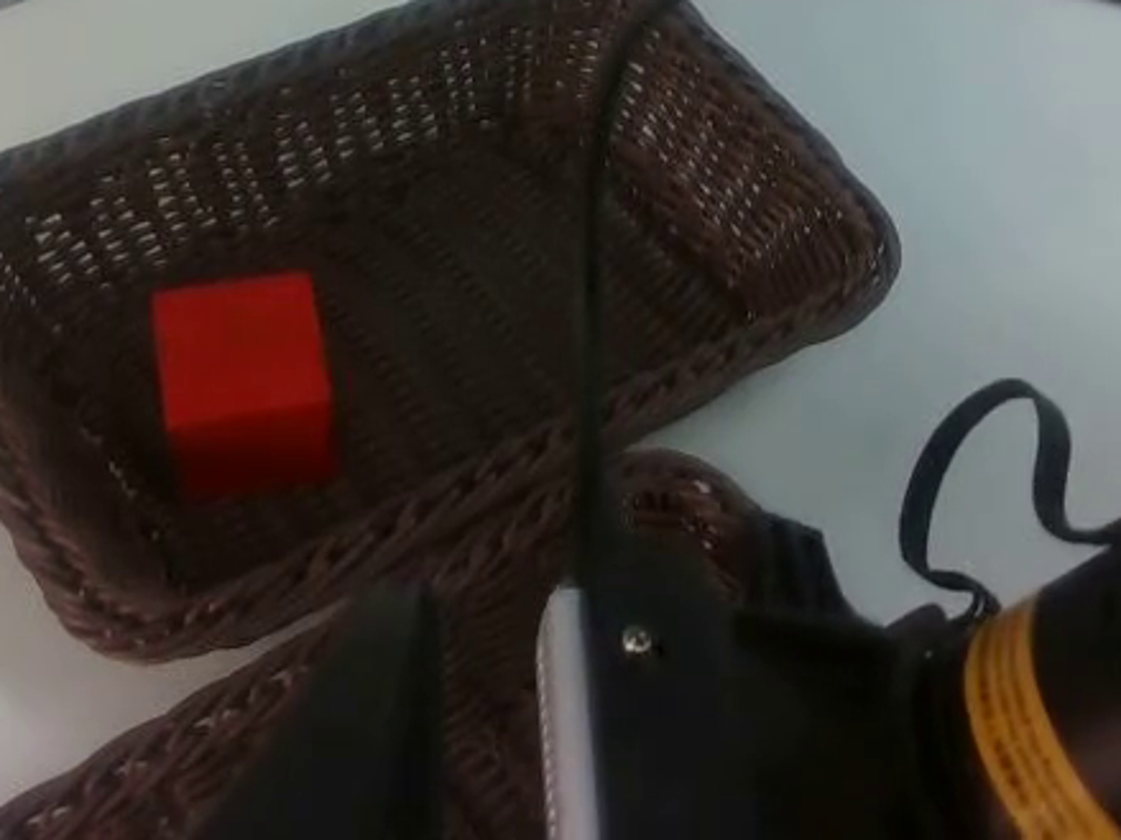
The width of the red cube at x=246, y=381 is 5.1cm.
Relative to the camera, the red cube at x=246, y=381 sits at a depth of 46.8cm.
